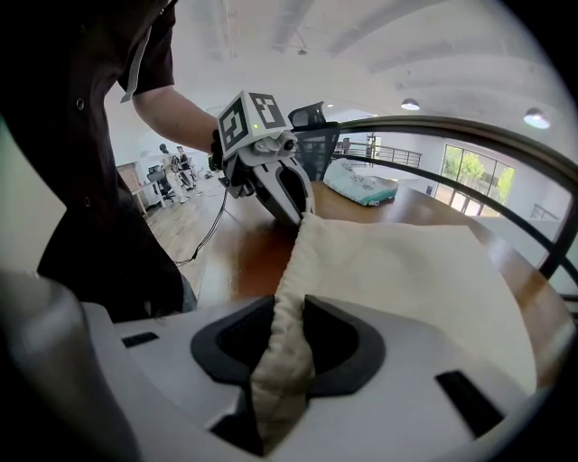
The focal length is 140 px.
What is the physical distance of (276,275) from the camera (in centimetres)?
13.9

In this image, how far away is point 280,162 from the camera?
192 mm

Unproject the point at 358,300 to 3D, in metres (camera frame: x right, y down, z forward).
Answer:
(0.067, 0.071, 0.115)

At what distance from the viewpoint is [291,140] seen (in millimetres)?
171

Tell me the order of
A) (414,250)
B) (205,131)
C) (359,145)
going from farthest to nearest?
(359,145), (205,131), (414,250)

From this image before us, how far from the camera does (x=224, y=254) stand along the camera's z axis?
17.3cm

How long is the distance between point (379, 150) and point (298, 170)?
19.343 ft

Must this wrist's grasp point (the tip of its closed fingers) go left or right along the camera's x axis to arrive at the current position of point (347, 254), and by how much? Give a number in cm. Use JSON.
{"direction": "right", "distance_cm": 7.2}

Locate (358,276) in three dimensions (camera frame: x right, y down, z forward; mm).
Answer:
(67, 48, 119)

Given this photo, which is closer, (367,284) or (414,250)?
(367,284)

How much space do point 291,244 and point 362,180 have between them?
295mm

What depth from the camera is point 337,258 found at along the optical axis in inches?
5.66

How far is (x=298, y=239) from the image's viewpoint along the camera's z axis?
0.508ft

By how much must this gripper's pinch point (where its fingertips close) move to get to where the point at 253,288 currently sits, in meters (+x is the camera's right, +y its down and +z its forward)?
(-0.029, 0.009, 0.021)

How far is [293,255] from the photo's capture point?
0.462ft

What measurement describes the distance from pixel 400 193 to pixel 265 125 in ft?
1.332

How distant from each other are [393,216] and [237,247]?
285mm

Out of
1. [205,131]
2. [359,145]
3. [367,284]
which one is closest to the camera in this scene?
[367,284]

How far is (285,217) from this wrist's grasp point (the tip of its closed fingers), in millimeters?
97

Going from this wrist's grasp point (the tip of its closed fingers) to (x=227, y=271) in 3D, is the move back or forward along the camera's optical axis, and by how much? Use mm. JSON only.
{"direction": "forward", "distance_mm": 41}

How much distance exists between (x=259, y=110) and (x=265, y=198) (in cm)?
11.1

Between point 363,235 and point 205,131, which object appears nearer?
point 363,235

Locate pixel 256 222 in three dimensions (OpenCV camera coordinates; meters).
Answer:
(-0.059, -0.009, 0.237)

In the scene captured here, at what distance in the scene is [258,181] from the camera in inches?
6.65

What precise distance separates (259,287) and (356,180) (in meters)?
0.324

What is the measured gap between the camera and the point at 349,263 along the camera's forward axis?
14.1 cm

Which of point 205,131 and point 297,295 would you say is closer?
point 297,295
